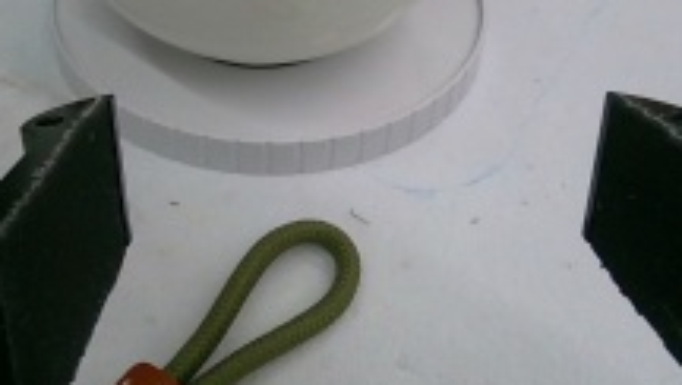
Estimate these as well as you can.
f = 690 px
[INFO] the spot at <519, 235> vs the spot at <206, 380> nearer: the spot at <206, 380>
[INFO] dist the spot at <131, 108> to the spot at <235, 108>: 3.4 centimeters
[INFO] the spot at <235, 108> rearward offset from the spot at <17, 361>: 14.7 centimeters
